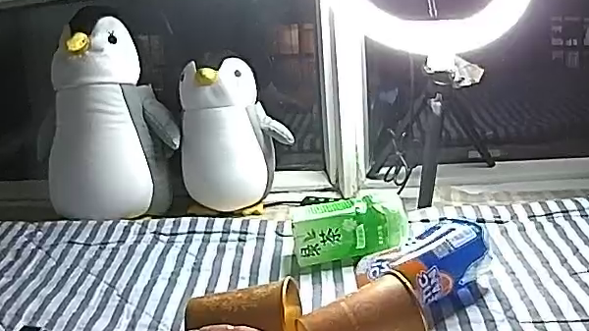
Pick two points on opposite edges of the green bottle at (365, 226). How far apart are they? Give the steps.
Actual size ≈ 12.2 cm
Endpoints: (293, 241), (405, 218)
Size in the image = √((405 - 293)² + (241 - 218)²) = 114 px
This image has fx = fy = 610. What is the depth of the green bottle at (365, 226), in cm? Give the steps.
Depth = focal length · actual size / size in the image = 610 · 12.2 / 114 = 65.3 cm
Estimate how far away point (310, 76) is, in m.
0.895
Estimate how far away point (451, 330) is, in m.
0.518
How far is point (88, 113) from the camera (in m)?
0.775
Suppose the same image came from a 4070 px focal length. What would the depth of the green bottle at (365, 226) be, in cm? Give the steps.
Depth = focal length · actual size / size in the image = 4070 · 12.2 / 114 = 435.6 cm
